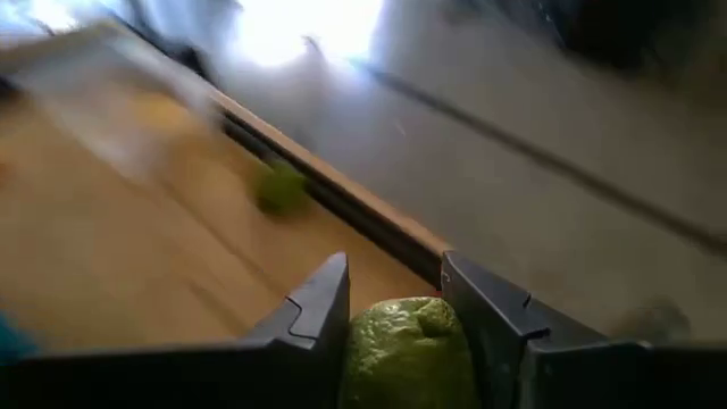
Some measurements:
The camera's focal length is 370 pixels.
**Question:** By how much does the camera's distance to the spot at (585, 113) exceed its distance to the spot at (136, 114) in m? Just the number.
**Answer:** 1.49

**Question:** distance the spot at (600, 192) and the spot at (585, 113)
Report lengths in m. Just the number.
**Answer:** 0.58

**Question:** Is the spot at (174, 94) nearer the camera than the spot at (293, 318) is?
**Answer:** nope

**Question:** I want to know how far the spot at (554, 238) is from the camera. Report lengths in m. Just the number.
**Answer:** 1.42

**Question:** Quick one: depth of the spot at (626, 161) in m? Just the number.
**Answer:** 1.71

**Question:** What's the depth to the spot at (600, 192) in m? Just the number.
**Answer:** 1.58

